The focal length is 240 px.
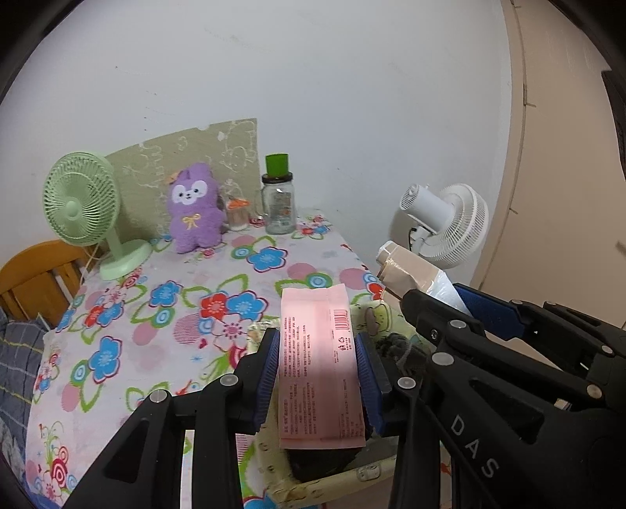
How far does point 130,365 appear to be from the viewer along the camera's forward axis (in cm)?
26.0

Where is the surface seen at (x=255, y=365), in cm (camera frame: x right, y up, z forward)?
(-2.3, -3.6, 8.7)

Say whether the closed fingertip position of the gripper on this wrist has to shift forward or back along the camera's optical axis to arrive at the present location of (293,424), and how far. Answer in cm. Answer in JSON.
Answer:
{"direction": "back", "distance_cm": 3.9}

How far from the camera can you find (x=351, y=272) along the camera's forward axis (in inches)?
17.27

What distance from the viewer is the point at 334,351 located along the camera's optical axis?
0.370 ft

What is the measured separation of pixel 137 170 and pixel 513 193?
1.383 m

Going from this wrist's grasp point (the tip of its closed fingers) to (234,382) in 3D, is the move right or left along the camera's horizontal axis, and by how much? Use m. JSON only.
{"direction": "left", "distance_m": 0.028}

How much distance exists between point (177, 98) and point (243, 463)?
720mm

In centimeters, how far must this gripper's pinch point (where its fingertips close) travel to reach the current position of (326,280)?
29.0

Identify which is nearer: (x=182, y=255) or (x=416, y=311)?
(x=416, y=311)

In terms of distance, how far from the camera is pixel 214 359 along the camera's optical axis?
0.287m

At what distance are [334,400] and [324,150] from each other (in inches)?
25.64

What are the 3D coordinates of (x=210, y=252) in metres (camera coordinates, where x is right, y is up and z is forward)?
(-0.236, 0.047, 0.506)

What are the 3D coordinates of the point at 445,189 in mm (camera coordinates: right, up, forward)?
(425, 275, 675)

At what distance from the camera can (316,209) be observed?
0.688 meters

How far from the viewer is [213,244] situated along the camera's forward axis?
0.525 meters

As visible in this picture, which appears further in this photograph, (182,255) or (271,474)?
(182,255)

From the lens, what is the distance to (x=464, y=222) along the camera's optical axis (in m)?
0.569

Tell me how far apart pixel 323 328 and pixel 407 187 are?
0.772 meters

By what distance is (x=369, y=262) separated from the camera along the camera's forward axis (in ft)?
2.921

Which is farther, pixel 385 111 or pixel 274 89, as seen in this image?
pixel 385 111

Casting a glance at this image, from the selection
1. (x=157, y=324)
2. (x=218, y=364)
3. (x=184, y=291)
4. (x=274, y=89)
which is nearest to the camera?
(x=218, y=364)

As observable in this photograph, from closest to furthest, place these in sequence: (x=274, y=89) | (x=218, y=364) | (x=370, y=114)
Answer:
(x=218, y=364), (x=274, y=89), (x=370, y=114)

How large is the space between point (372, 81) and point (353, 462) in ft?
2.642

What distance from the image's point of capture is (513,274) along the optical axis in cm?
84.9

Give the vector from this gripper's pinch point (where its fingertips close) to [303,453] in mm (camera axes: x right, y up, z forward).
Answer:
(-10, -119, 34)

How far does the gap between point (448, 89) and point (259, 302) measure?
89.7 cm
